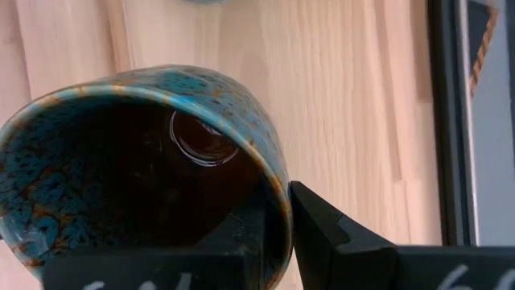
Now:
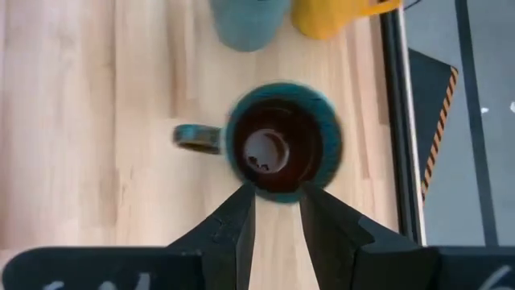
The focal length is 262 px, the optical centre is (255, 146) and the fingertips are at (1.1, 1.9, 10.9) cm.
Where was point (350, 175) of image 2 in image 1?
[376, 177]
